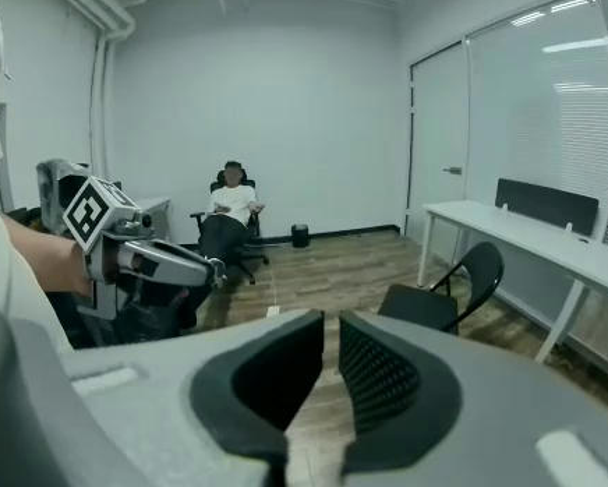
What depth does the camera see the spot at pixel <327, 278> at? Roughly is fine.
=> Depth: 2.0 meters.
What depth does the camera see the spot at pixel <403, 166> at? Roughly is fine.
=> Depth: 2.5 meters.
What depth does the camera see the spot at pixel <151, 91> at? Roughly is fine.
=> Depth: 1.9 meters.
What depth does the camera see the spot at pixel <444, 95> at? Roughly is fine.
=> Depth: 1.6 meters.
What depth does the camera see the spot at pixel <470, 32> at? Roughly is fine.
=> Depth: 0.9 meters.
